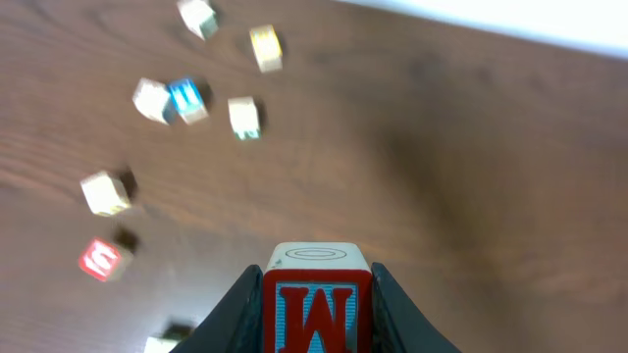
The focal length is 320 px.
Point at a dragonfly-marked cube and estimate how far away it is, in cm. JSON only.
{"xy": [242, 109], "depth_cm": 37.0}
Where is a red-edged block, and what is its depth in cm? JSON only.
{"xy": [105, 259], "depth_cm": 32.3}
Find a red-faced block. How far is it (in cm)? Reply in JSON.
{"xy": [317, 276], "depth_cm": 7.9}
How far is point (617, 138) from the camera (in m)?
0.42
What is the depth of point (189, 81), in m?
0.38
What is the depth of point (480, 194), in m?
0.39
